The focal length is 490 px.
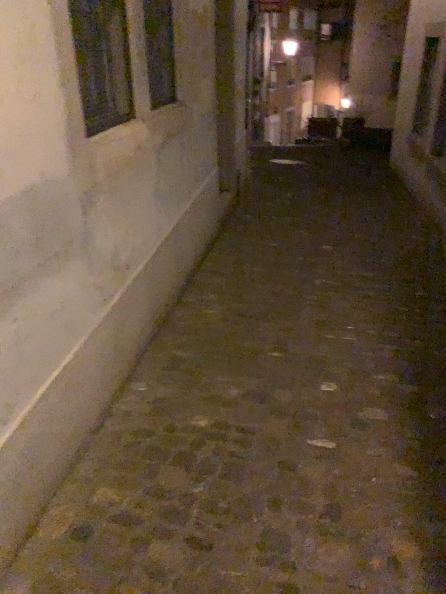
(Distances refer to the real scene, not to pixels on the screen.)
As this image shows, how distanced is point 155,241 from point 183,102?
1091mm

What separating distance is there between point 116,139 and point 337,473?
156 cm

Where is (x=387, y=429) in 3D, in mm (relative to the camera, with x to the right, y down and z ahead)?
(660, 553, 1962)

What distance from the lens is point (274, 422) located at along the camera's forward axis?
2023mm

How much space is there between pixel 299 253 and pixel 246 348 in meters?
1.70

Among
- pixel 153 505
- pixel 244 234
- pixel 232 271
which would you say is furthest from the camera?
pixel 244 234

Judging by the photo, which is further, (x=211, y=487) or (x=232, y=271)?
(x=232, y=271)

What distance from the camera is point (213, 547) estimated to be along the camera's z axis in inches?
58.0

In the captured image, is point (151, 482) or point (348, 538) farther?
point (151, 482)

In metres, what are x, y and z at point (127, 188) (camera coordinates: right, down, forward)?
(-0.42, -0.46, 2.21)

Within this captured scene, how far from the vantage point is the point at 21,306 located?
138cm

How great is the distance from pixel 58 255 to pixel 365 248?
3115 millimetres

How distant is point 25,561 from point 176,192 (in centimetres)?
218

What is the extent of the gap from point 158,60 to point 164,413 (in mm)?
1948

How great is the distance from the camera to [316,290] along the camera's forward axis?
10.9 feet

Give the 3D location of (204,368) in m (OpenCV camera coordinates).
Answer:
(-0.09, 0.38, 2.40)

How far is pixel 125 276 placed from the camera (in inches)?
87.5

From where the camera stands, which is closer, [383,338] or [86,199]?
[86,199]

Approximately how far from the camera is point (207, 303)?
3104mm

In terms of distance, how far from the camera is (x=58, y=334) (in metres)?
1.61

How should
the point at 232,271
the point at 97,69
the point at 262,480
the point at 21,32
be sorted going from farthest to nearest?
1. the point at 232,271
2. the point at 97,69
3. the point at 262,480
4. the point at 21,32

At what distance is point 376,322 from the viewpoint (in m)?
2.85

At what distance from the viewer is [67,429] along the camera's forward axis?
1706 mm
